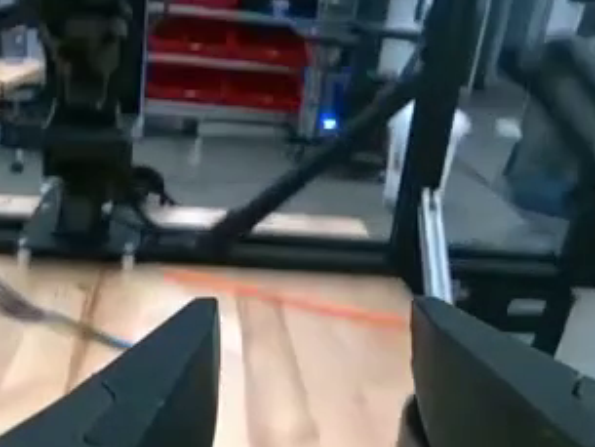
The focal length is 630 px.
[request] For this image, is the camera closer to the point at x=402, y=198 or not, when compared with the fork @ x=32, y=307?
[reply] no
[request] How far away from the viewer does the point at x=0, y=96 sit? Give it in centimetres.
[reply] The depth is 208.9 cm.
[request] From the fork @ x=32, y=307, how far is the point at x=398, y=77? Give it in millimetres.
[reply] ~466 mm
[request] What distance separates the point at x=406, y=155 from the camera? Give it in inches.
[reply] Close to 28.6 in.
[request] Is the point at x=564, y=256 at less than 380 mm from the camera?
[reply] no
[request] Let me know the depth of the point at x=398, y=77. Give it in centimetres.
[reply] Somewhere near 73.3 cm.
